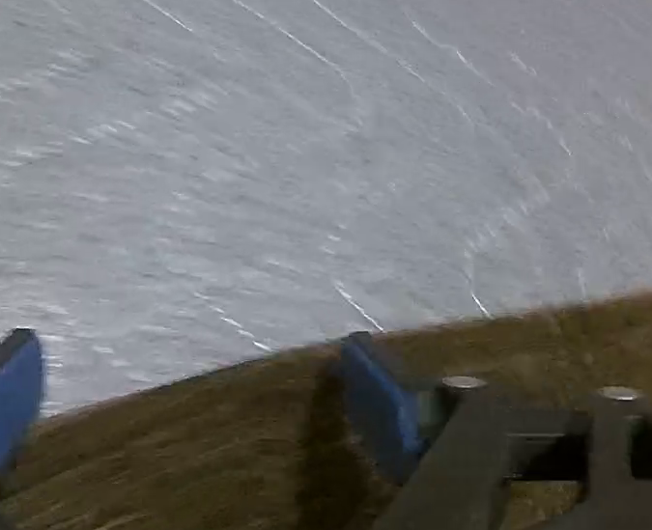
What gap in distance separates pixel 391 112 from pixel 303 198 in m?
0.066

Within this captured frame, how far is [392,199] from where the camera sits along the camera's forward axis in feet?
0.836

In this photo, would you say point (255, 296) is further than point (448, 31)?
No

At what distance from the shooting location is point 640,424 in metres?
0.095

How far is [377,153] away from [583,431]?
184 mm

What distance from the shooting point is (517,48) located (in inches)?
13.73

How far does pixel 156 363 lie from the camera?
18.8cm

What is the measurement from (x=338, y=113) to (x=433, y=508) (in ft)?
0.696

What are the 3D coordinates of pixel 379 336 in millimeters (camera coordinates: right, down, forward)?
(16, 22, 220)

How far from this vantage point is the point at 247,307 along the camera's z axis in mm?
209

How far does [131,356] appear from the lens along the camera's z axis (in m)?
0.187

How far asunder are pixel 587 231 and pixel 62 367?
211mm

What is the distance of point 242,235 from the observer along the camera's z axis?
0.222 meters

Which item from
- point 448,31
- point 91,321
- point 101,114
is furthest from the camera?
point 448,31

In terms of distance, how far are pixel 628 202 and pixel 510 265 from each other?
3.60 inches

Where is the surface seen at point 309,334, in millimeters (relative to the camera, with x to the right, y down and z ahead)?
(-5, 20, 212)

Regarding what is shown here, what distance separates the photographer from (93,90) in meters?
0.232

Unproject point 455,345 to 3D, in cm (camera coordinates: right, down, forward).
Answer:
(4.0, 2.5, 21.8)

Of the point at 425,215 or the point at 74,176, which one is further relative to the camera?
the point at 425,215

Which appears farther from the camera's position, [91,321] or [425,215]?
[425,215]

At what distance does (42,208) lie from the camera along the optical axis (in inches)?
7.88

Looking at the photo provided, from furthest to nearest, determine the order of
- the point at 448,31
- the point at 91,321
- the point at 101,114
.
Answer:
the point at 448,31, the point at 101,114, the point at 91,321

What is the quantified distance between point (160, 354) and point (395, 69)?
170mm
